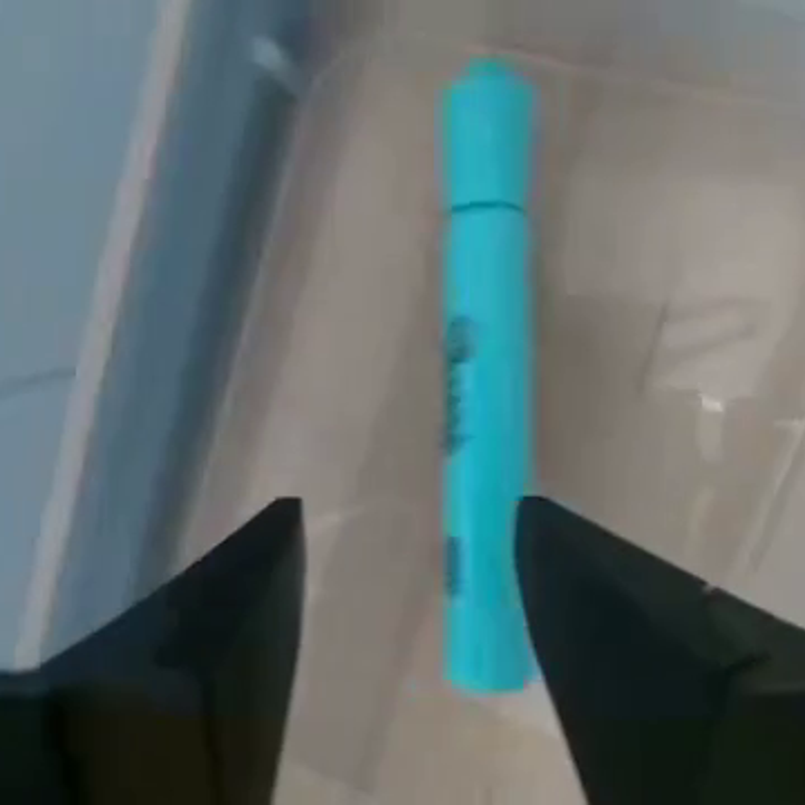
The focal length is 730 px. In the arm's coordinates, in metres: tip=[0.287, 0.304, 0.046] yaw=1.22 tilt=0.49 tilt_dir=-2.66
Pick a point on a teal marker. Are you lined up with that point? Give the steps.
Teal marker: pixel (479, 383)
Spot straight below the gripper: (441, 519)
Gap right in the image ≈ 0.005 m
Gap up in the image ≈ 0.023 m
Image right, in the arm's axes = (cos(yaw), sin(yaw)) = (cos(1.22), sin(1.22)) = (0.344, 0.939)
Image up, in the arm's axes = (-sin(yaw), cos(yaw)) = (-0.939, 0.344)
Move = gap right × image right + gap up × image up = 0.005 × (0.344, 0.939) + 0.023 × (-0.939, 0.344) = (-0.020, 0.013) m
Goal = tip + move = (0.287, 0.304) + (-0.020, 0.013) = (0.267, 0.317) m
Distance to move = √((-0.020)² + 0.013²) = 0.024 m
Lined up (within 0.02 m)? 0.024 ≥ 0.02, so no
